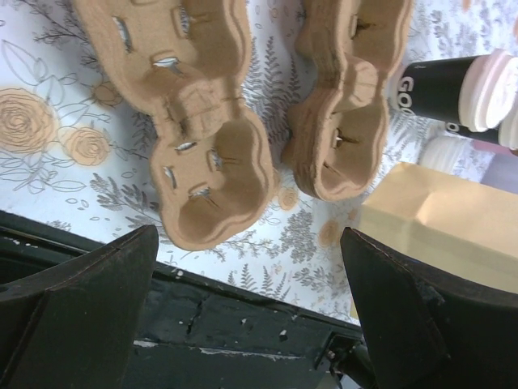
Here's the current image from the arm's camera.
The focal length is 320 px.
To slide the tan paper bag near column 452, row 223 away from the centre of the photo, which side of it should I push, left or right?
left
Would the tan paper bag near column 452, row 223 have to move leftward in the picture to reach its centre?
yes
